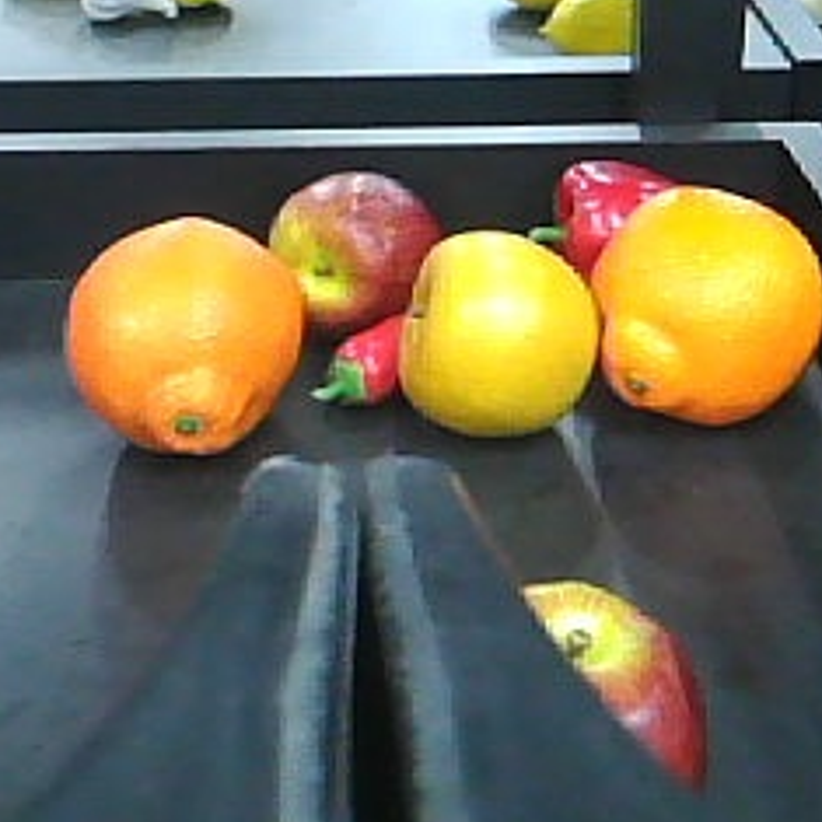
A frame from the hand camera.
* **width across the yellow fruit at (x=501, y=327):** 7.7 centimetres
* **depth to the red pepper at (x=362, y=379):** 73.0 centimetres
